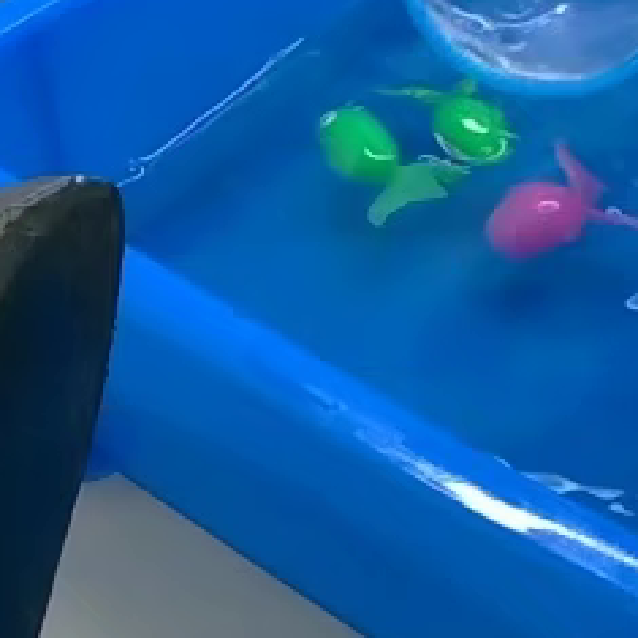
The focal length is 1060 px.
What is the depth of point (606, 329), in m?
0.228
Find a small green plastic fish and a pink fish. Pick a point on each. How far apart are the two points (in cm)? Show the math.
Small green plastic fish: pixel (362, 153), depth: about 23.9 cm
Pink fish: pixel (536, 218), depth: about 23.3 cm
Offset in the image plane: about 4.1 cm
Depth offset = 23.9 - 23.3 = 0.6 cm
Total distance = sqrt(offset in the image plane^2 + depth offset^2) = sqrt(4.1^2 + 0.6^2) = 4.1 cm
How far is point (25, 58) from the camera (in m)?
0.189
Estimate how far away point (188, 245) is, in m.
0.233
